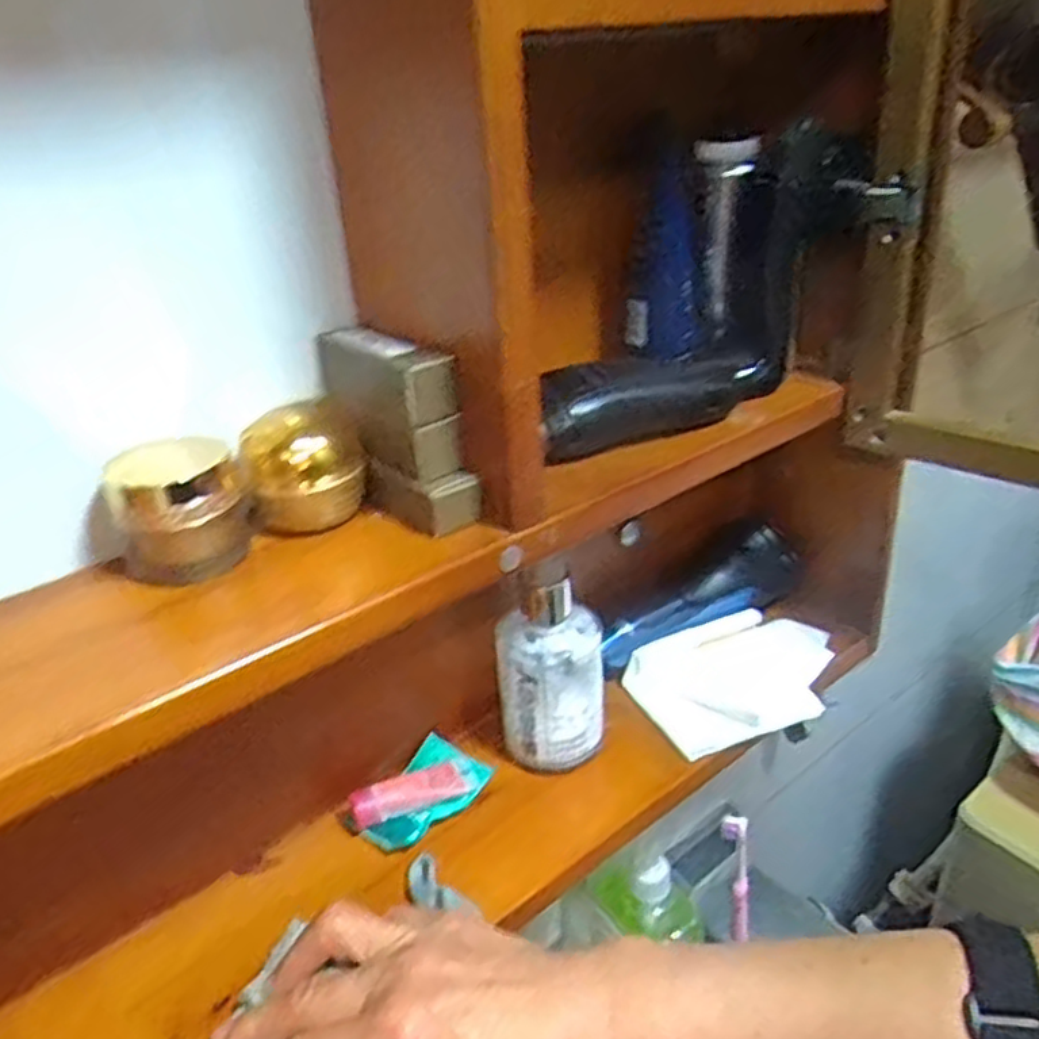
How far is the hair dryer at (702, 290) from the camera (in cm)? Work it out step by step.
Opposite edges: (817, 120), (554, 465)
Real size ≈ 22.3 cm
Apparent size = √((817 - 554)² + (465 - 120)²) = 434 px
Focal length ≈ 890 px
Distance = focal length × real size / apparent size = 890 × 22.3 / 434 = 45.7 cm
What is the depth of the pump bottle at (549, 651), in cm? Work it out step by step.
Opposite edges: (543, 560), (555, 772)
Real size ≈ 11.3 cm
Apparent size = √((555 - 543)² + (772 - 560)²) = 212 px
Distance = focal length × real size / apparent size = 890 × 11.3 / 212 = 47.4 cm
